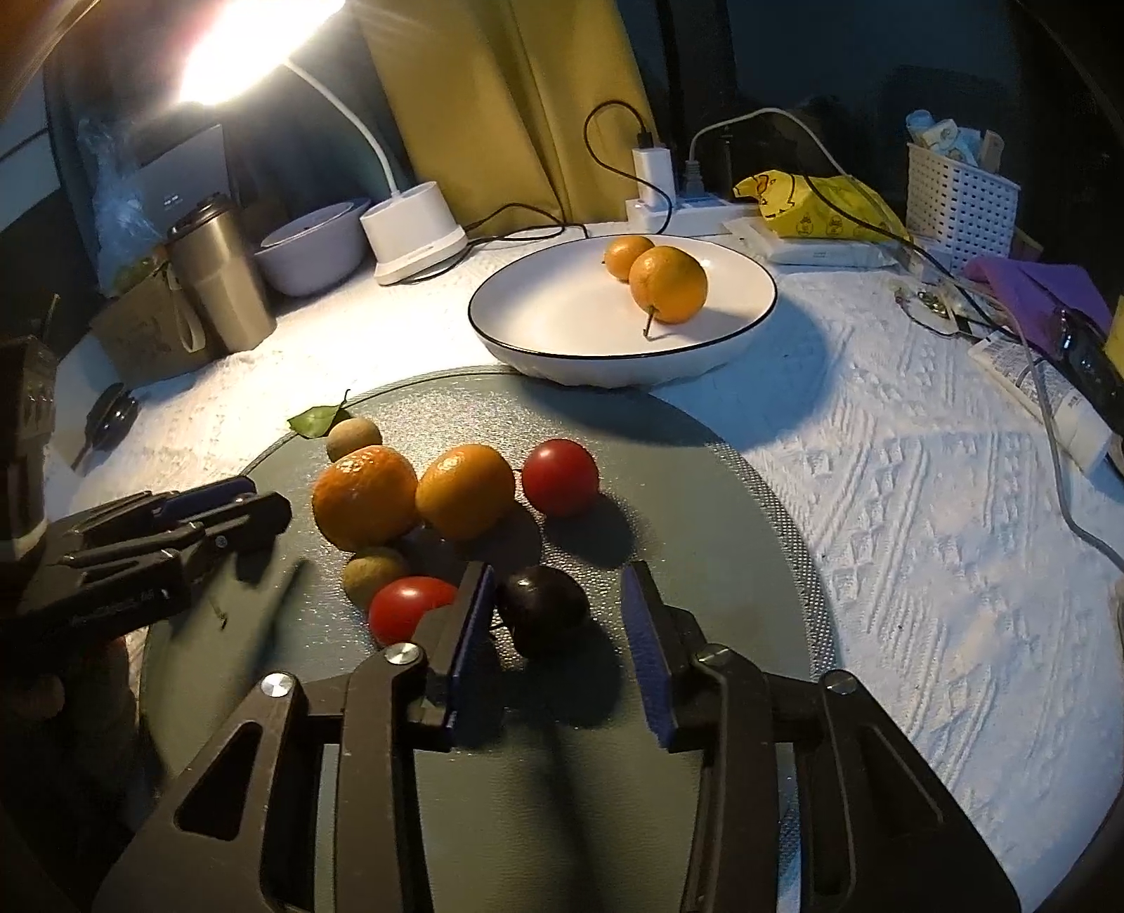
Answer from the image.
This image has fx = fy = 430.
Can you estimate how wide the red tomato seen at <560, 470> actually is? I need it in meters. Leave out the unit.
0.026

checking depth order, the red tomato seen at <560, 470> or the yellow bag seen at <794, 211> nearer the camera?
red tomato

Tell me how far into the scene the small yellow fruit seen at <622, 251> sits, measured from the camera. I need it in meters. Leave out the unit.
0.261

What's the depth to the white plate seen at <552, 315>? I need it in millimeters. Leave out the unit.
261

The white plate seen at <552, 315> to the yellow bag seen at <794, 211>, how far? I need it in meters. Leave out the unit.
0.206

